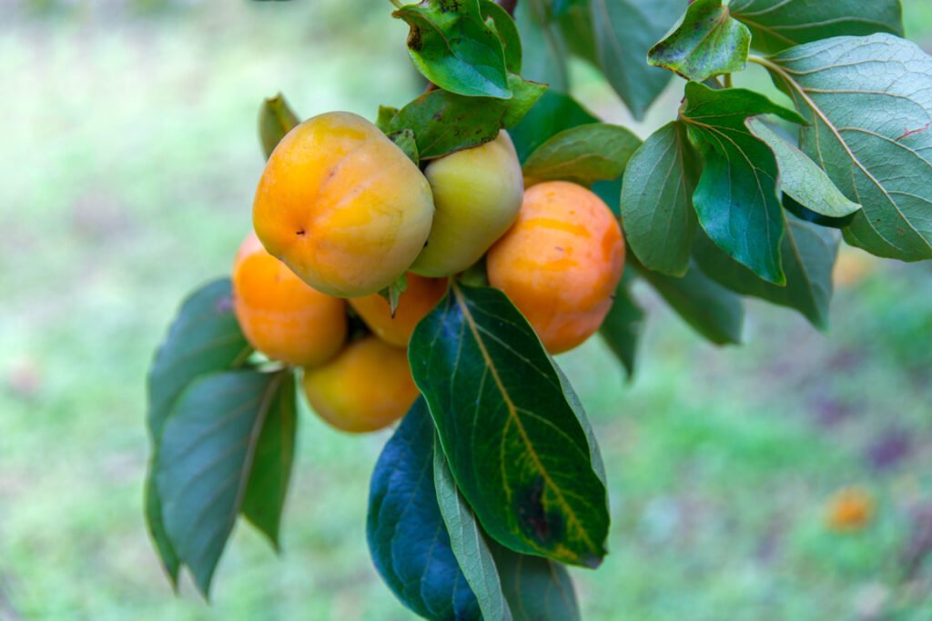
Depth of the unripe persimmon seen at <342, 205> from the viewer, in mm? 490 millimetres
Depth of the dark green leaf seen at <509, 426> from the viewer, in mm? 539 millimetres
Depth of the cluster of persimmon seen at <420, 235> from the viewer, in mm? 500 millimetres
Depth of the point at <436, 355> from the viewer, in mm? 543 millimetres
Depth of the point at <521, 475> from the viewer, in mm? 538 millimetres
